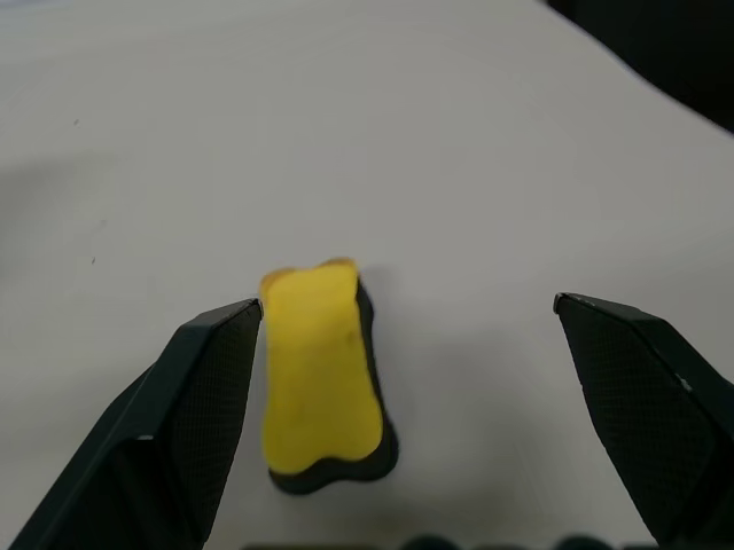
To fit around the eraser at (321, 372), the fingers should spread 1.3 inches.
